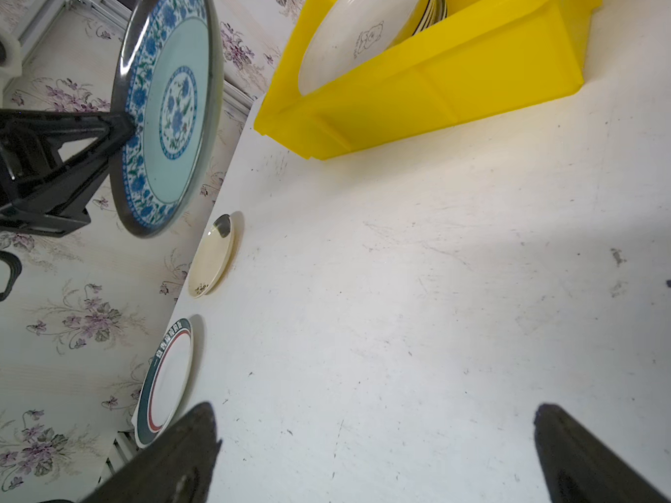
The range from the camera to the cream plate located at <212, 255> is 668 mm.
Point <133, 193> appears at a camera distance of 246 mm.
Comparing how far point <23, 277> and point <240, 47> are from the camera, the nearer is point <23, 277>.
